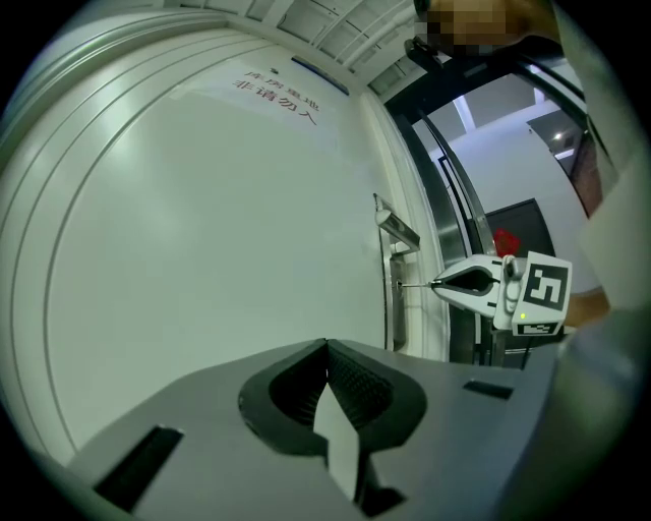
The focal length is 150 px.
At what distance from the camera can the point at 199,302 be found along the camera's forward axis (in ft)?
0.35

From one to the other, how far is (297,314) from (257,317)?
0.04 metres

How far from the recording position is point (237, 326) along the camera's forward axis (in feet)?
0.40

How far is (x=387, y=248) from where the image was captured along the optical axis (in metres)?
0.29

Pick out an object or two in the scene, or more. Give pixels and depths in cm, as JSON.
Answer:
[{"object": "key", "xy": [417, 285], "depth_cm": 29.4}]

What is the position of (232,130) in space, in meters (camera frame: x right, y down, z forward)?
(-0.133, -0.182, 0.155)

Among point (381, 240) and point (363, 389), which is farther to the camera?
point (381, 240)

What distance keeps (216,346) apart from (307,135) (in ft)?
1.14

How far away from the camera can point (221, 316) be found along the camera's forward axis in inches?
4.58

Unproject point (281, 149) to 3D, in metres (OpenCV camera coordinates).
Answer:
(-0.071, -0.171, 0.199)

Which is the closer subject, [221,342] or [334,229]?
[221,342]

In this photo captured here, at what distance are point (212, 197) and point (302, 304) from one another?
0.498ft

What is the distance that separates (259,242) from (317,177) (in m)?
0.15

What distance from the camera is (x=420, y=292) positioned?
0.30 meters

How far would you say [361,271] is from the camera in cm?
23.9

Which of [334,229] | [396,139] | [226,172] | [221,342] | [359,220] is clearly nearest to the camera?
[221,342]

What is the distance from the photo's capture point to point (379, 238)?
0.966 feet

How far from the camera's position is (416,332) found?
0.905 feet
